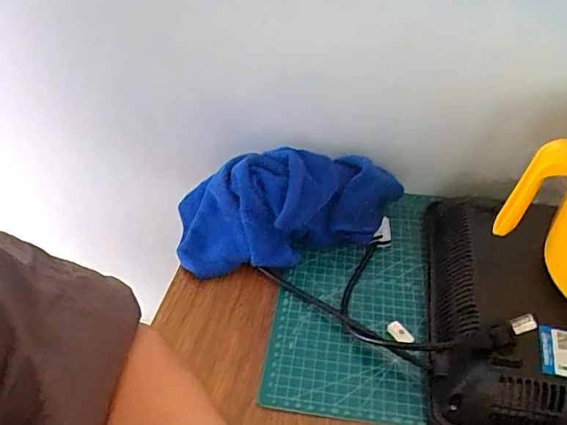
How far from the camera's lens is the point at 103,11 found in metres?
0.40

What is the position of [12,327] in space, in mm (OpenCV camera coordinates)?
(-129, 55, 234)

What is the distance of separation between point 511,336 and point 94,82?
0.44 meters

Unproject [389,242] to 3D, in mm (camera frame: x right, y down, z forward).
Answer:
(117, 33, 542)

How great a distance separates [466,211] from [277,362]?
0.25m

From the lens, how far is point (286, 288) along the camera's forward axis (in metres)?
0.50

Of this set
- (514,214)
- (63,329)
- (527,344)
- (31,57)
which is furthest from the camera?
(31,57)

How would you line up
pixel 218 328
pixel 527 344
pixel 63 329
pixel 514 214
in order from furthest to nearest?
pixel 218 328
pixel 514 214
pixel 527 344
pixel 63 329

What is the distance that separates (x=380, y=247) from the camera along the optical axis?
541 millimetres

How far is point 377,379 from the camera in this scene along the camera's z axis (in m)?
0.42

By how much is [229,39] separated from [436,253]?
0.32 metres

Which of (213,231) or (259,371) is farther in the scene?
(213,231)

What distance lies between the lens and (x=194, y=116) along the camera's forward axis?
449mm

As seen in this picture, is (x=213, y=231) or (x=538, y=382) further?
(x=213, y=231)

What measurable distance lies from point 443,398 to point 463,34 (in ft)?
0.89

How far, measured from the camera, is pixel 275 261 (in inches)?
20.39

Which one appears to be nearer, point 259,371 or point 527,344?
point 527,344

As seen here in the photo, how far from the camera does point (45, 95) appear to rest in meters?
0.54

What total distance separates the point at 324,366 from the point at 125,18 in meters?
0.33

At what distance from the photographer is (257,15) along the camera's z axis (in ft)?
0.74

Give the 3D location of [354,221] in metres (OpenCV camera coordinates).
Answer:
(0.077, 0.010, 0.530)

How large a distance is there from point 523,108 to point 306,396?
34.0 centimetres

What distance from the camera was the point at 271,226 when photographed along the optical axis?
51.2cm
